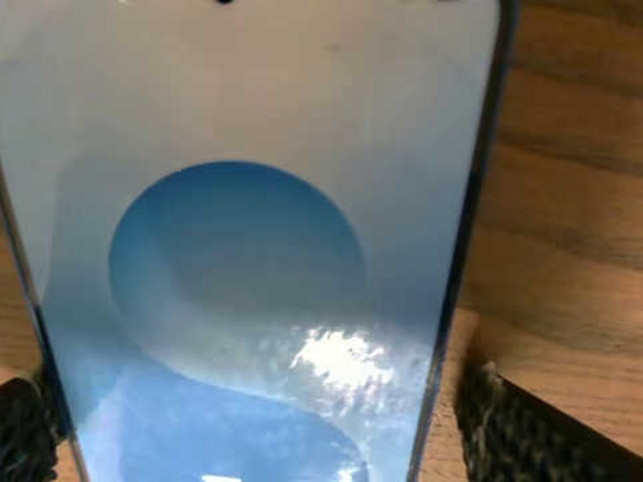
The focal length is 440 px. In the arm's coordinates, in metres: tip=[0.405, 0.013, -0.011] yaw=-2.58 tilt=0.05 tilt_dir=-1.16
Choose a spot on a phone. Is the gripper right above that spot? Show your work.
Phone: pixel (237, 141)
Where the gripper would land: (265, 395)
Error right in the image ≈ -0.004 m
Error up in the image ≈ 0.055 m
Image right, in the arm's axes = (cos(yaw), sin(yaw)) = (cos(-2.58), sin(-2.58)) = (-0.846, -0.533)
Image up, in the arm's axes = (-sin(yaw), cos(yaw)) = (0.533, -0.846)
Move = error right · image right + error up · image up = -0.004 · (-0.846, -0.533) + 0.055 · (0.533, -0.846) = (0.033, -0.044) m
New position = tip + move = (0.405, 0.013) + (0.033, -0.044) = (0.438, -0.031) m
Length of the move = √(0.033² + (-0.044)²) = 0.055 m
Lined up (within 0.02 m)? 0.055 ≥ 0.02, so no
